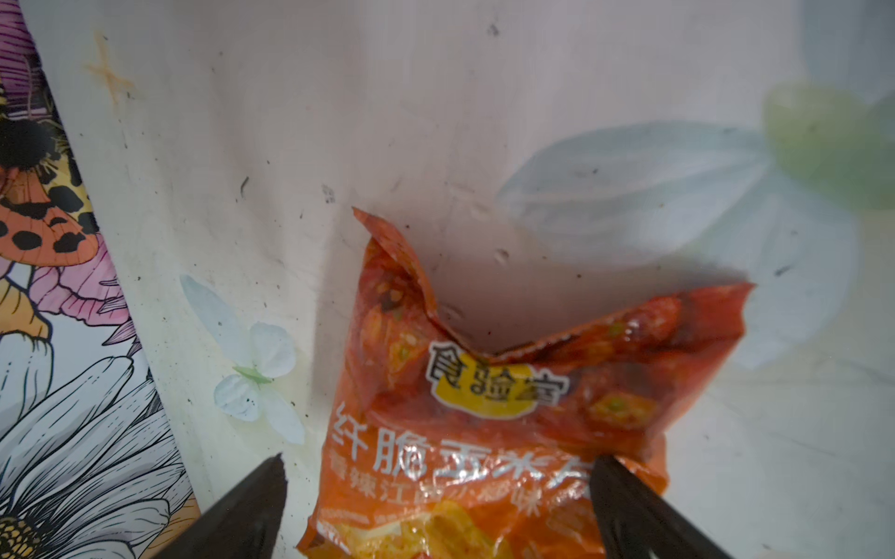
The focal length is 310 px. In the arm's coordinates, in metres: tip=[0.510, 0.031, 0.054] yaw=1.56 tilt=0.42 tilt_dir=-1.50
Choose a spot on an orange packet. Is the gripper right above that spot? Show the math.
Orange packet: pixel (467, 437)
Going straight down, the gripper lands at: (436, 473)
Offset right in the picture: about 0.008 m
Offset up in the picture: about 0.013 m
Picture right, in the arm's axes = (cos(yaw), sin(yaw)) = (cos(1.56), sin(1.56)) = (0.011, 1.000)
Picture up, in the arm's axes = (-sin(yaw), cos(yaw)) = (-1.000, 0.011)
Move = offset right * picture right + offset up * picture up = 0.008 * (0.011, 1.000) + 0.013 * (-1.000, 0.011) = (-0.013, 0.008) m
Target = tip + move = (0.510, 0.031) + (-0.013, 0.008) = (0.497, 0.039) m
Distance to move = sqrt((-0.013)^2 + 0.008^2) = 0.015 m
Lined up (within 0.02 m)? 0.015 < 0.02, so yes
